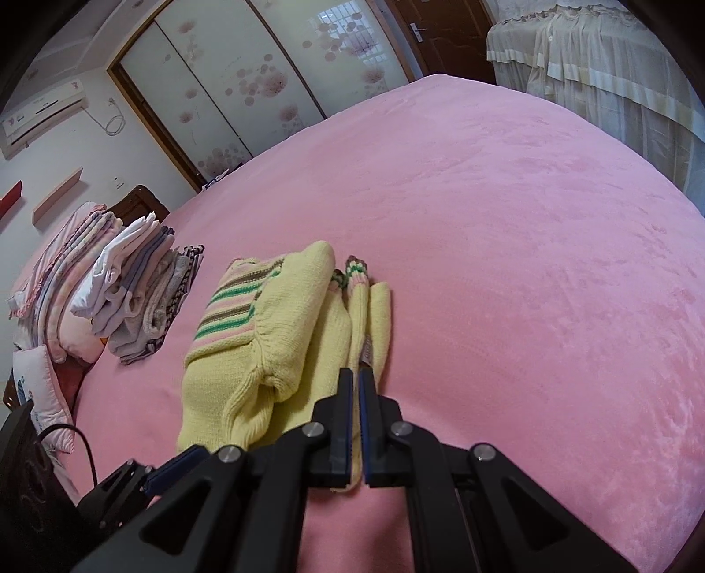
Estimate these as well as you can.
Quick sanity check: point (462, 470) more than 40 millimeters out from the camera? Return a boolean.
true
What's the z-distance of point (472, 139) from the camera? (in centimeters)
33.5 centimeters
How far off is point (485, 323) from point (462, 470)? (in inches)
5.1 inches
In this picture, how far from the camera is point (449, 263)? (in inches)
8.6 inches
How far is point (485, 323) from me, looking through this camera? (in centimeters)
17.2 centimeters
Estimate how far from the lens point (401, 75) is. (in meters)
1.419 meters
